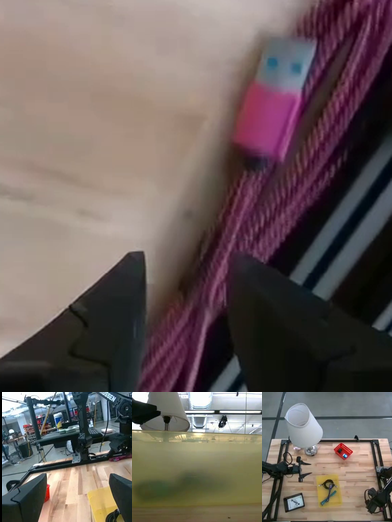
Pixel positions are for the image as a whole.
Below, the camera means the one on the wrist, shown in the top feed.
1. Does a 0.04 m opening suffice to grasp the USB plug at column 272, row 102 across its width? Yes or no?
yes
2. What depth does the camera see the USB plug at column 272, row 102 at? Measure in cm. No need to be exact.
Somewhere near 12 cm.
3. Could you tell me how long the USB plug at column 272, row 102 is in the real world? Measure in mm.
Best guess, 32 mm.
